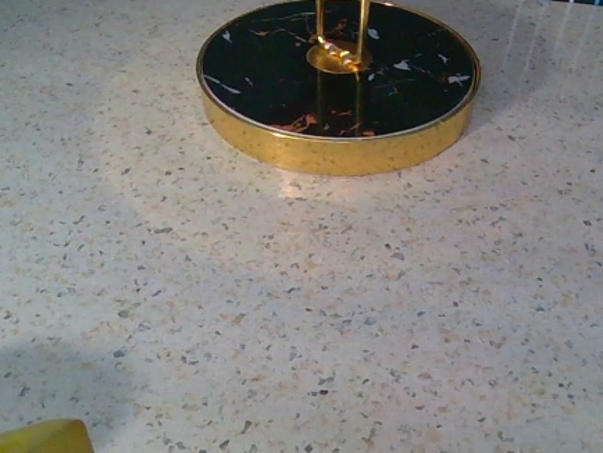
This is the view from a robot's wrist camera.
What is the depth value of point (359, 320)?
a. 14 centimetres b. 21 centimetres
b

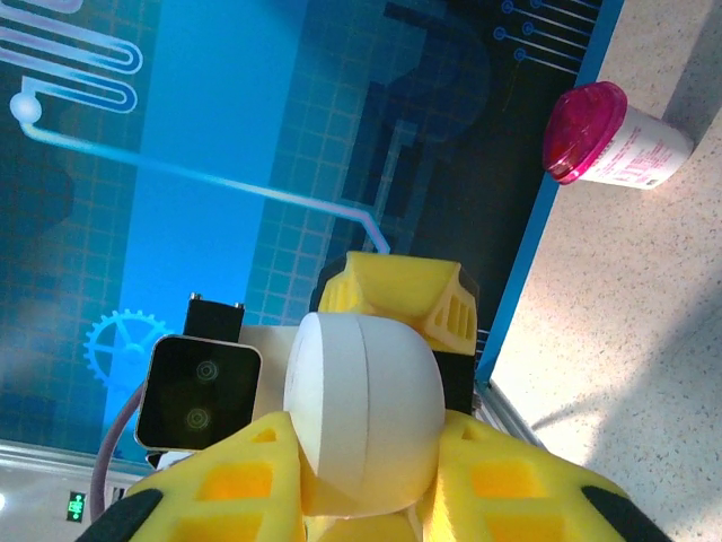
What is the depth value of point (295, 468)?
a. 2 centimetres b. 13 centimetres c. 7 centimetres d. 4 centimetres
c

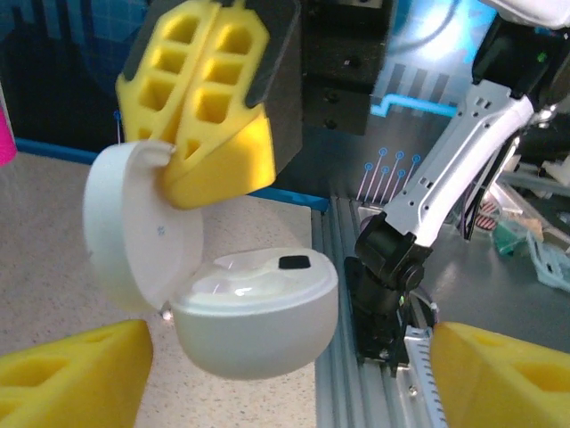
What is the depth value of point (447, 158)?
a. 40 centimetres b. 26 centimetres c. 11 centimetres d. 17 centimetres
a

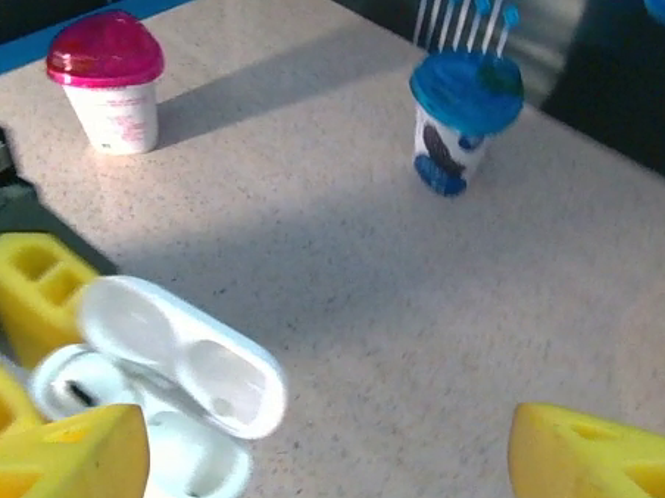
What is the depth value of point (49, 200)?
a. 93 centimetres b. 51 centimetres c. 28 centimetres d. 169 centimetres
b

